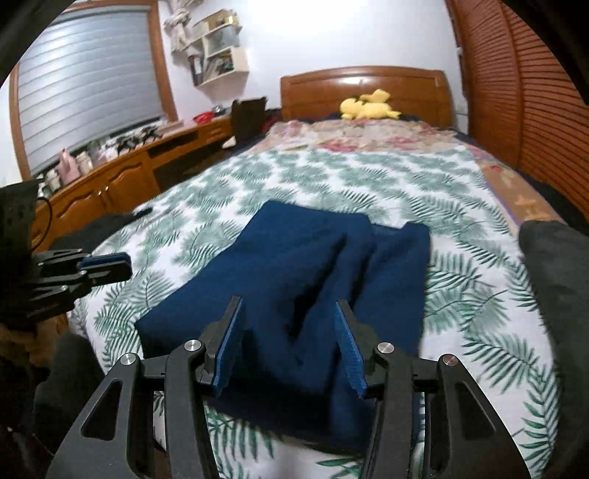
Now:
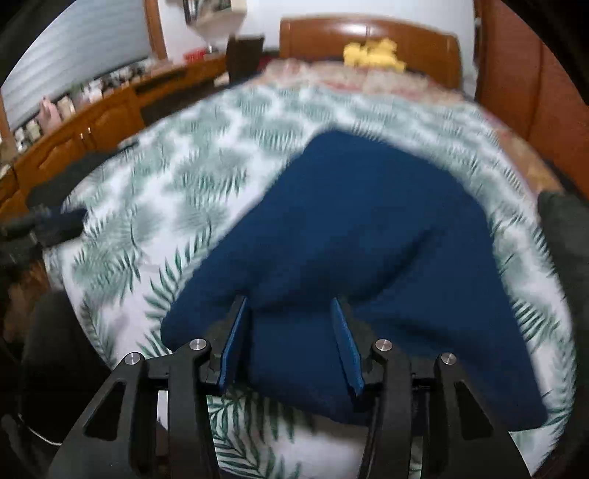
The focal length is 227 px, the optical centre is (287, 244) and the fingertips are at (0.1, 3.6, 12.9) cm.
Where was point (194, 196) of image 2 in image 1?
[198, 268]
